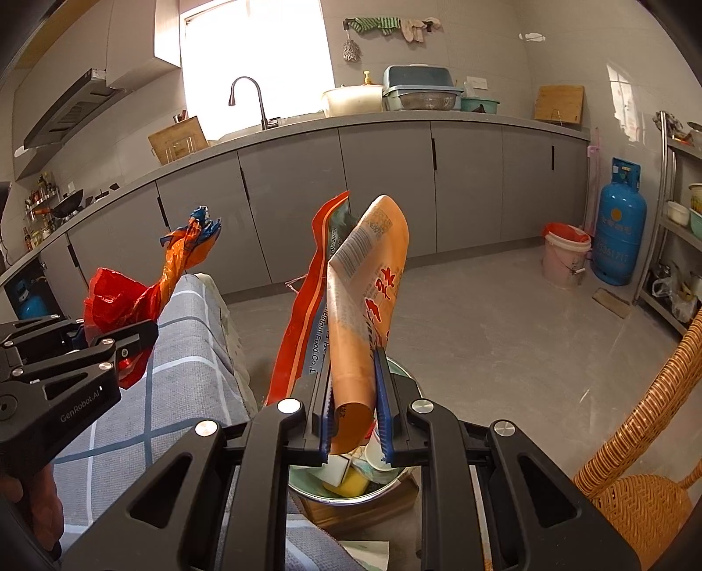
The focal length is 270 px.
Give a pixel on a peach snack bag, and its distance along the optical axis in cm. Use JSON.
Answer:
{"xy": [366, 308], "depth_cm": 13.0}

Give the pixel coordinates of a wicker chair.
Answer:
(643, 509)

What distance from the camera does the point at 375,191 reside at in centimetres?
111.6

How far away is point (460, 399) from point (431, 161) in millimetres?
958

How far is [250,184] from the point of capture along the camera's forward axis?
3.346 ft

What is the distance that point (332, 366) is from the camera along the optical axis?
0.094 meters

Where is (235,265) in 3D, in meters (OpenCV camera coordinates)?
(-0.546, -0.106, 1.195)

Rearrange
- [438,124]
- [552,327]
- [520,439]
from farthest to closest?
1. [438,124]
2. [552,327]
3. [520,439]

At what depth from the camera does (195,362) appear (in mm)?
281

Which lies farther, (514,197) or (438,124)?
(514,197)

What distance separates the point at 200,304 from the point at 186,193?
0.846m

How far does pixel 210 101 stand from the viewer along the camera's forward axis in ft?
3.905

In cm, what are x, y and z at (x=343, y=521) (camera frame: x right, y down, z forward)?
(-1.6, 43.0, 36.3)

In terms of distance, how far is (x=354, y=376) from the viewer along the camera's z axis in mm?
88

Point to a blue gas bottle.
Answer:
(620,224)

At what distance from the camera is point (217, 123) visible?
4.181 feet

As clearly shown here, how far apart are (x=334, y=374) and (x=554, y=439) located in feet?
2.621

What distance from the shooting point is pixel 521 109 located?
4.624ft

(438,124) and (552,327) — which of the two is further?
(438,124)

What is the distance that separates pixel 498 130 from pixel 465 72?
74.3 centimetres
